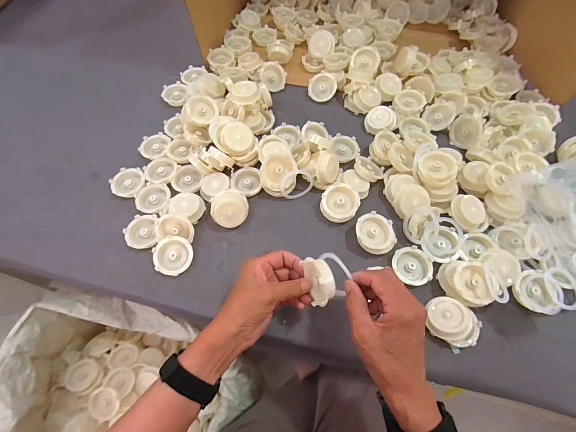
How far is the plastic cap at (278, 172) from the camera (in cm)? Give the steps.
Edges: (279, 153), (279, 197)
Actual size ~ 7.4 cm
Apparent size = 197 - 153 = 44 px
Focal length ~ 300 px
Distance from the camera = focal length * actual size / apparent size = 300 * 7.4 / 44 = 50.5 cm
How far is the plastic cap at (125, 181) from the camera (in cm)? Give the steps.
Edges: (108, 181), (146, 181)
Actual size ~ 6.6 cm
Apparent size = 146 - 108 = 38 px
Distance from the camera = focal length * actual size / apparent size = 300 * 6.6 / 38 = 52.1 cm
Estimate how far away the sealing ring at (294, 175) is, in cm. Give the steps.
Edges: (279, 184), (313, 184)
Actual size ~ 5.8 cm
Apparent size = 313 - 279 = 34 px
Distance from the camera = focal length * actual size / apparent size = 300 * 5.8 / 34 = 51.2 cm
